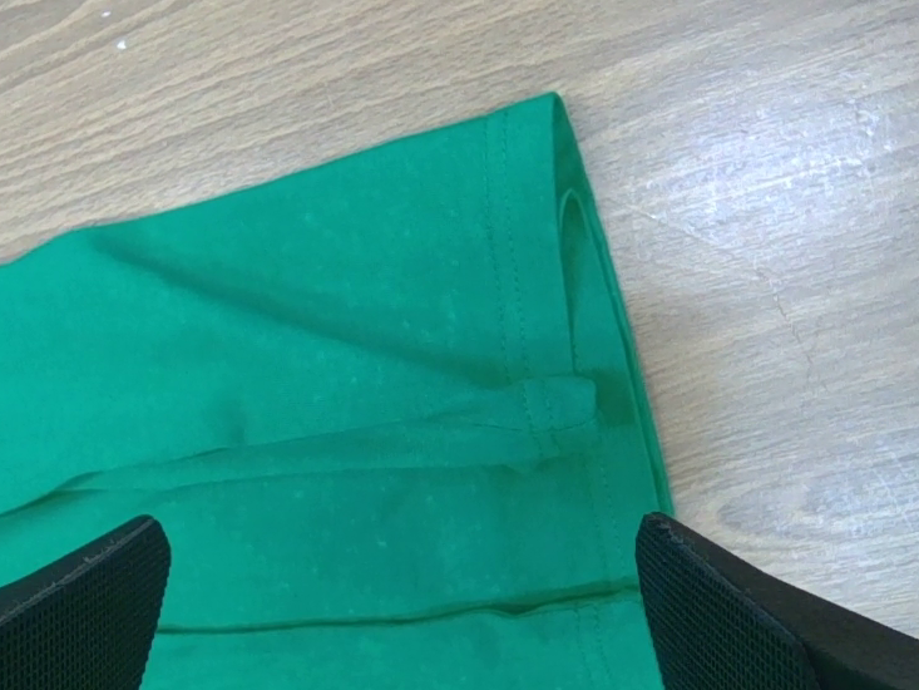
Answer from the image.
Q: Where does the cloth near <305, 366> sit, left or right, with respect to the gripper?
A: Left
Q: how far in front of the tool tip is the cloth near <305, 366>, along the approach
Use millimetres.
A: About 104 millimetres
